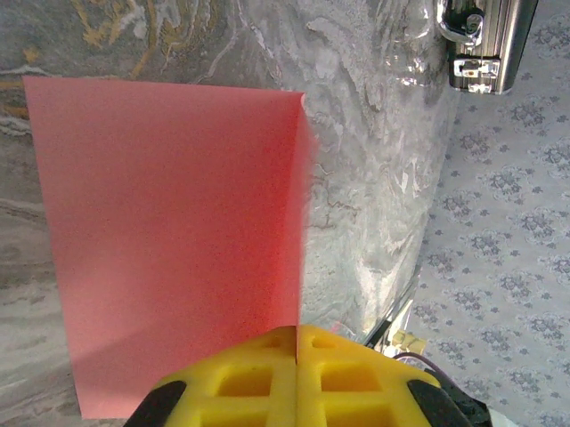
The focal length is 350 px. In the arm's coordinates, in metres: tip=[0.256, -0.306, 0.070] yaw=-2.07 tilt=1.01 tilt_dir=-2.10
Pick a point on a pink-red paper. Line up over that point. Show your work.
Pink-red paper: pixel (175, 182)
Spot straight below the gripper: (171, 284)
Error right in the image ≈ 0.009 m
Error up in the image ≈ 0.033 m
Image right, in the arm's axes = (cos(yaw), sin(yaw)) = (cos(-2.07), sin(-2.07)) = (-0.479, -0.878)
Image up, in the arm's axes = (-sin(yaw), cos(yaw)) = (0.878, -0.479)
Move = error right × image right + error up × image up = 0.009 × (-0.479, -0.878) + 0.033 × (0.878, -0.479) = (0.025, -0.024) m
Target = tip + move = (0.256, -0.306) + (0.025, -0.024) = (0.281, -0.330) m
Distance to move = √(0.025² + (-0.024)²) = 0.035 m
Already lined up (within 0.02 m)? 0.035 ≥ 0.02, so no
